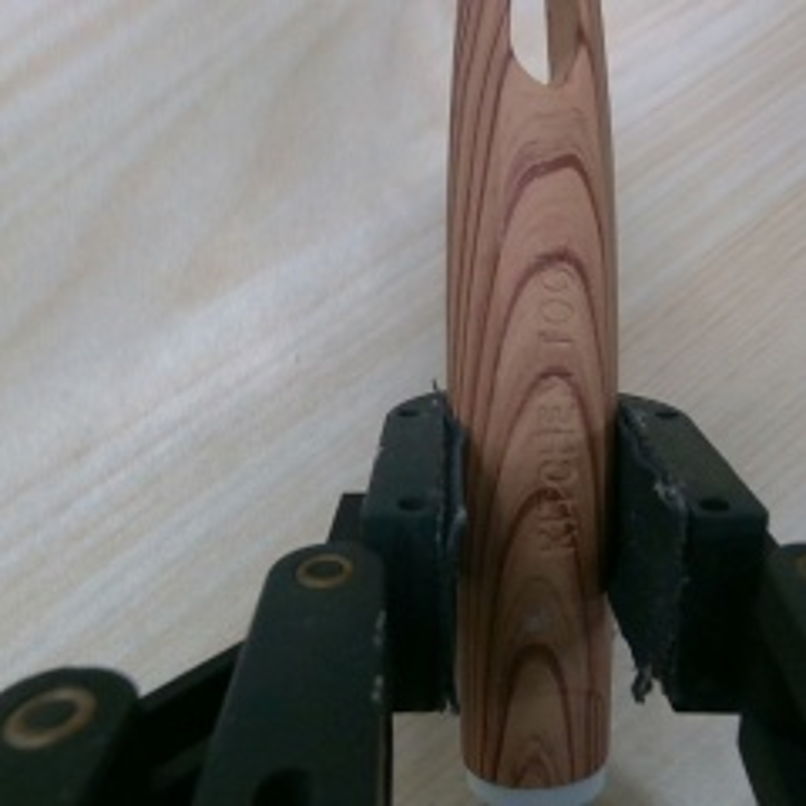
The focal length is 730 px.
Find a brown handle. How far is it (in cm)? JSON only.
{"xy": [528, 152], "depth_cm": 8.2}
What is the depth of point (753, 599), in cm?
7.1
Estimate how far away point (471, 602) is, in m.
0.091
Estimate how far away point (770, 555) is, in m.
0.070
